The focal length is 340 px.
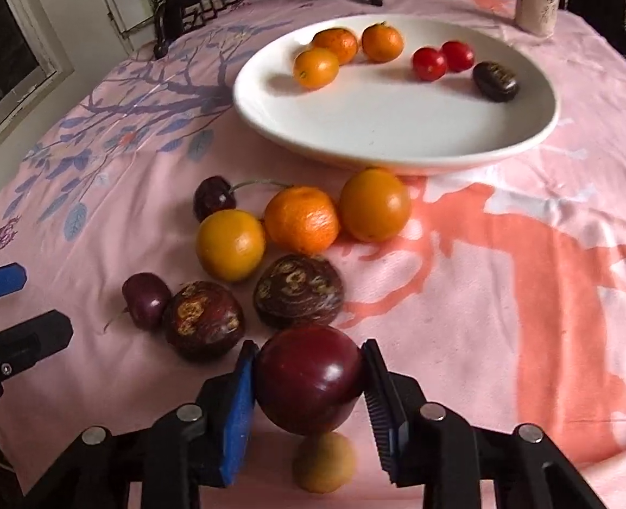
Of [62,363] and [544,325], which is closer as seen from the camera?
[544,325]

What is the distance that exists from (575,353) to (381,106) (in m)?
0.21

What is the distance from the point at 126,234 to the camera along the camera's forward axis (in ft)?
0.70

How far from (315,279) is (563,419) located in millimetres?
134

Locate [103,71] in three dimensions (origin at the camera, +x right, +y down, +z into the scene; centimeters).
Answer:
(-91.1, -80.8, 108.5)

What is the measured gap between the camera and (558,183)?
0.17 metres

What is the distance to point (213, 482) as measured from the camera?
2.49 inches

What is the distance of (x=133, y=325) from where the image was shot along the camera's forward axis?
17.0 cm

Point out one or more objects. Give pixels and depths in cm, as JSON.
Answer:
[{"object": "white plate", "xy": [524, 139], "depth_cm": 16.3}, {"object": "red plum", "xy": [308, 378], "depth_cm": 9.8}]

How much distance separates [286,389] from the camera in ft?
0.32

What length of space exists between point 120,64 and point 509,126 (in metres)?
0.64

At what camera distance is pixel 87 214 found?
0.24m

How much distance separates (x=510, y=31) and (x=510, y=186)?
33.8 cm

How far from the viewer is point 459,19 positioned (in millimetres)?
356

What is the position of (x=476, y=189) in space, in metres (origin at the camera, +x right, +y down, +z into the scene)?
(0.098, -0.039, 0.181)

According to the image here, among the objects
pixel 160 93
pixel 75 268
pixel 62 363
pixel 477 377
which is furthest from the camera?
pixel 160 93

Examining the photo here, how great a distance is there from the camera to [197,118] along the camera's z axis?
282 mm

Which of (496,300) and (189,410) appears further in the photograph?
(496,300)
